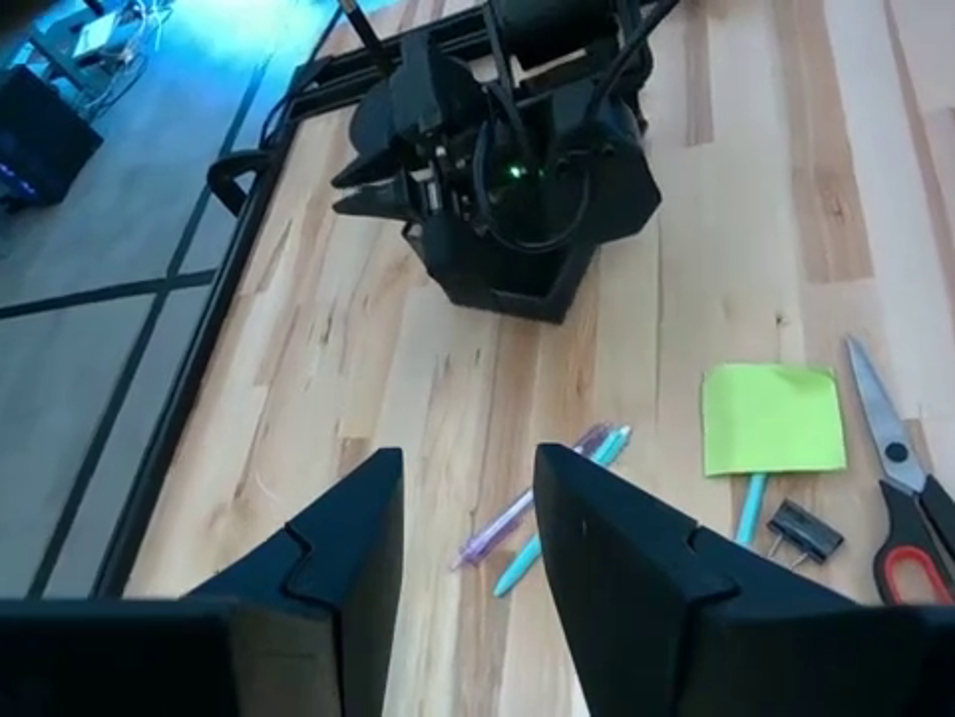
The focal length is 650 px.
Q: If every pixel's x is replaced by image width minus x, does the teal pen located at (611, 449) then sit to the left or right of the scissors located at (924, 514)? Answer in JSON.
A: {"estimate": "right"}
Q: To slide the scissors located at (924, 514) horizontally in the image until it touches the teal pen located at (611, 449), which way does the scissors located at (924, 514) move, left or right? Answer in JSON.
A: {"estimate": "left"}
